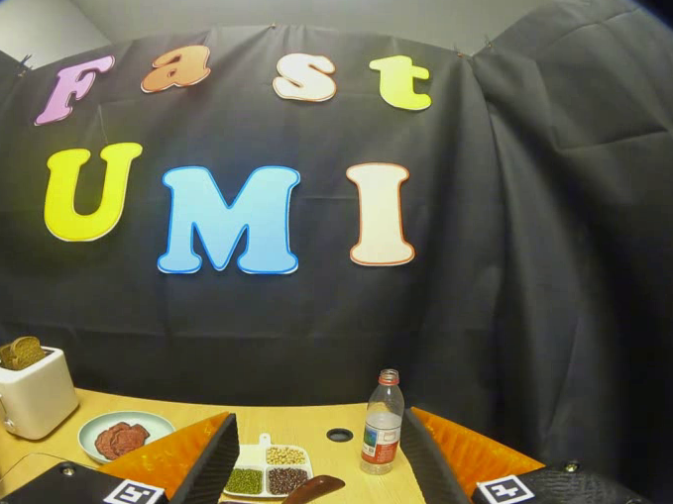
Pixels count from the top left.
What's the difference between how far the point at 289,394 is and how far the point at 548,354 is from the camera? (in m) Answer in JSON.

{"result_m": 0.207}

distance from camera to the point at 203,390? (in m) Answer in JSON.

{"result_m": 0.699}

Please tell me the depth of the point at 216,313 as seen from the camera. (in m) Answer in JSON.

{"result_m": 0.726}

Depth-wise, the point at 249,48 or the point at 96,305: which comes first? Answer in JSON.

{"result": "point at 96,305"}

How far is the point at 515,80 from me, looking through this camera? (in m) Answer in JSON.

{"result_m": 0.749}

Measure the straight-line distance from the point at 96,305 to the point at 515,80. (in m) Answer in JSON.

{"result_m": 1.449}

